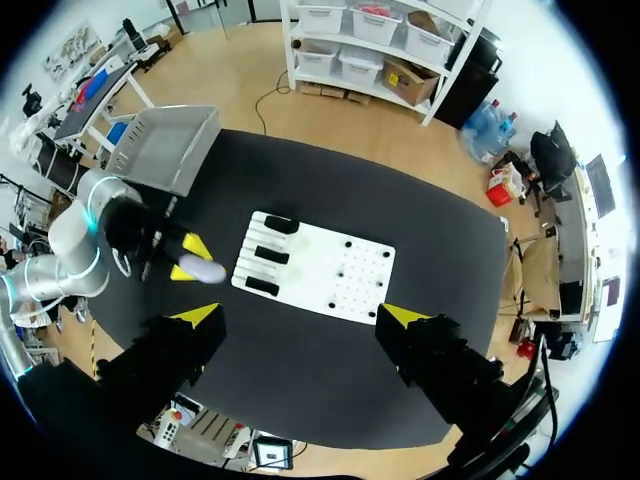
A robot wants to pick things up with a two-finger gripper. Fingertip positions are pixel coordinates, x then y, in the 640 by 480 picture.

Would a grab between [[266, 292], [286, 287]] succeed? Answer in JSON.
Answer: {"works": false, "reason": "blocked"}

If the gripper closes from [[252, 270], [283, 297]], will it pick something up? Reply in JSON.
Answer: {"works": false, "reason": "blocked"}

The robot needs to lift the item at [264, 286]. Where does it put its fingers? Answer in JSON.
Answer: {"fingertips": [[270, 300], [277, 277]]}

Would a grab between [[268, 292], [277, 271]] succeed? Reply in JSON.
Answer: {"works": false, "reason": "misses"}

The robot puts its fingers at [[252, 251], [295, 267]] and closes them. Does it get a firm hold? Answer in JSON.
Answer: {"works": true}

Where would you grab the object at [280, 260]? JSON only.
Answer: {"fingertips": [[259, 240], [290, 273]]}

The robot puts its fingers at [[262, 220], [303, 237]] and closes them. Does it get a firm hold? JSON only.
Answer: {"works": true}

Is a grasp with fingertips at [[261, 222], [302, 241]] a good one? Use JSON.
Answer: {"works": true}

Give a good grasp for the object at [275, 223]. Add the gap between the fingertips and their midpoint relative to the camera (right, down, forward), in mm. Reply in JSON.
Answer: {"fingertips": [[279, 239], [287, 216]], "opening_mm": 48, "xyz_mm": [-47, -11, 407]}

